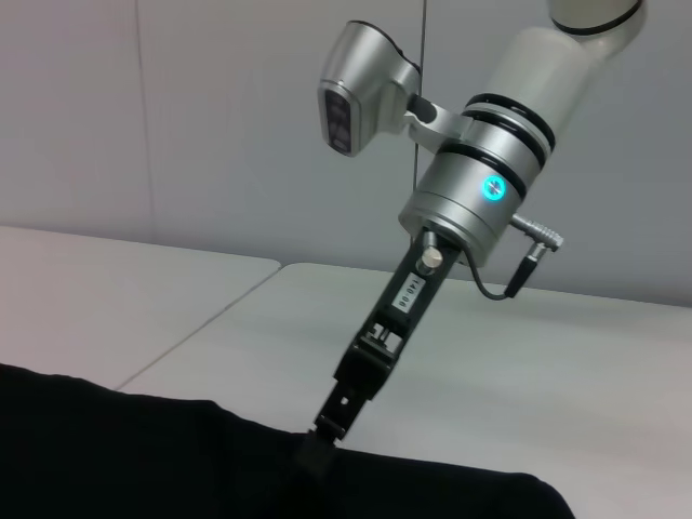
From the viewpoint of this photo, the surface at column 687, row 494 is 43 centimetres away.
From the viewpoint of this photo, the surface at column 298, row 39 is 80 centimetres away.
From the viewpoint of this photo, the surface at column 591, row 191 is 76 centimetres away.
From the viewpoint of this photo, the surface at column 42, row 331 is 64 centimetres away.
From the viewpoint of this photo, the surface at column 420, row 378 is 57 centimetres away.
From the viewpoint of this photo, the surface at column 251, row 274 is 82 centimetres away.
